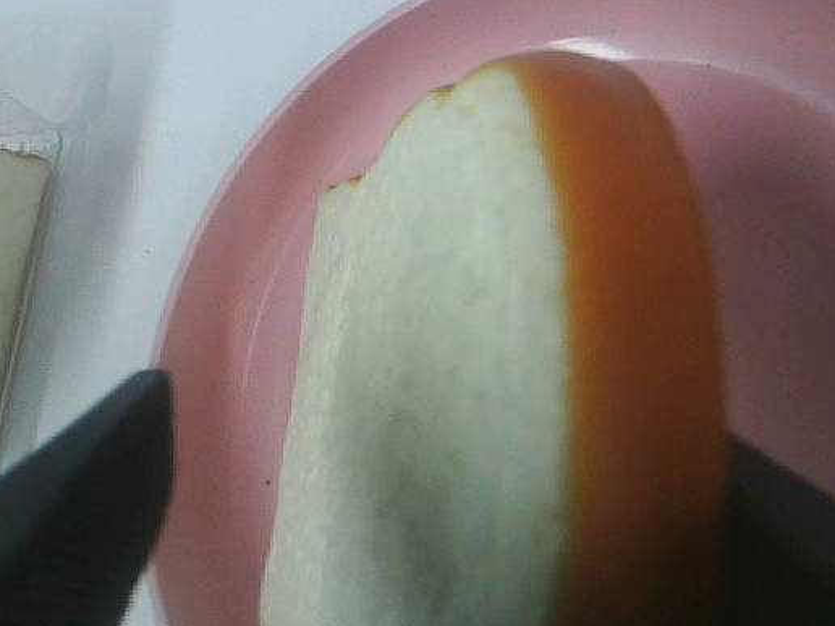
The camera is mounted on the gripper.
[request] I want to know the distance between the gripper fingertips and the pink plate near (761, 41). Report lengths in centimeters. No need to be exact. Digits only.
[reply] 13
